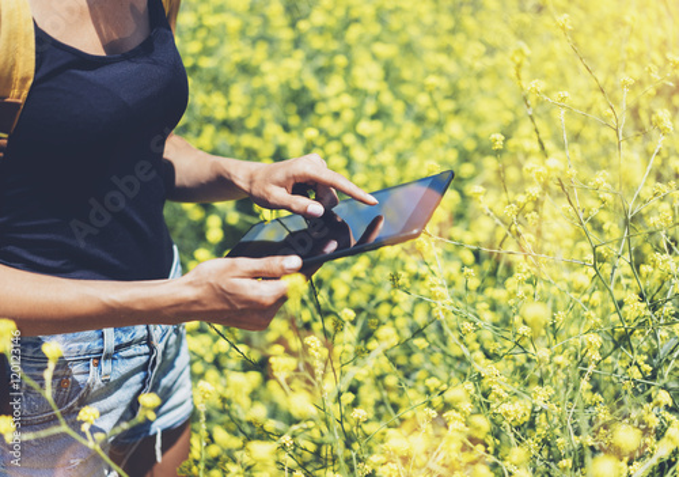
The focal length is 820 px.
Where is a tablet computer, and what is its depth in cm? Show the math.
Position in the image: (349, 226)
Opposite edges: (227, 256), (447, 188)
Size in the image = √((447 − 227)² + (256 − 188)²) = 230 px
Physical size ≈ 23.0 cm
Distance from the camera = focal length × physical size ÷ size in the image = 820 × 23.0 ÷ 230 = 82.0 cm
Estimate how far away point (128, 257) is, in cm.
81.5
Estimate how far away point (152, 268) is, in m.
0.850
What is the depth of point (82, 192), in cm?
76.2
